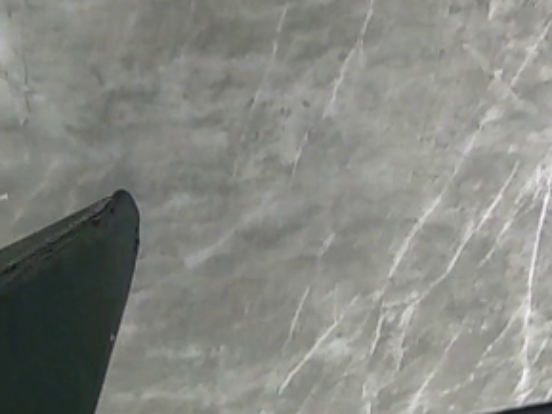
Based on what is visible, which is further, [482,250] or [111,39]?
[482,250]

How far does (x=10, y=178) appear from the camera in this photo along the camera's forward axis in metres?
0.245

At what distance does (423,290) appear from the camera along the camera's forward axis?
0.330m

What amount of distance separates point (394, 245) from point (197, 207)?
89 millimetres

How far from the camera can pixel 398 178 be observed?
30.1 cm

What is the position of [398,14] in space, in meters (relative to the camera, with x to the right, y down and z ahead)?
(0.045, -0.072, 0.271)

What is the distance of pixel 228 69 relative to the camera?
25.6 cm

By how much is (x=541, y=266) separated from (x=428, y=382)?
0.254 ft

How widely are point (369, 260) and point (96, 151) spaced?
4.77 inches

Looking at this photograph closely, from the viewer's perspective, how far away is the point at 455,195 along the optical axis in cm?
31.6

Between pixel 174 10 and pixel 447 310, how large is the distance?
185 millimetres

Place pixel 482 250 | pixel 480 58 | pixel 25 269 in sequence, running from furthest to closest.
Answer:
1. pixel 482 250
2. pixel 480 58
3. pixel 25 269

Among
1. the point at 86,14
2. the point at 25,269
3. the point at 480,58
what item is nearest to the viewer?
the point at 25,269

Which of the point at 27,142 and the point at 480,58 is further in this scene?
the point at 480,58

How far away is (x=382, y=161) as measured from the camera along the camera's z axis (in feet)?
0.967

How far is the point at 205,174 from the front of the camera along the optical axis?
0.269m

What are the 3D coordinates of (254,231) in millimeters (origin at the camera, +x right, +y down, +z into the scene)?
(-7, 9, 286)

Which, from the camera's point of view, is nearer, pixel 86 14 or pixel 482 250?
pixel 86 14

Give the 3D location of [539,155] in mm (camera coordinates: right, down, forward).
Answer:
(119, -23, 325)

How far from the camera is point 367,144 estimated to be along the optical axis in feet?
0.947

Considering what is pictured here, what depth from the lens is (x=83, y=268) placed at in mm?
131

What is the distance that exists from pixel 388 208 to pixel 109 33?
0.431ft

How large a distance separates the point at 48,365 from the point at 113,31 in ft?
0.466
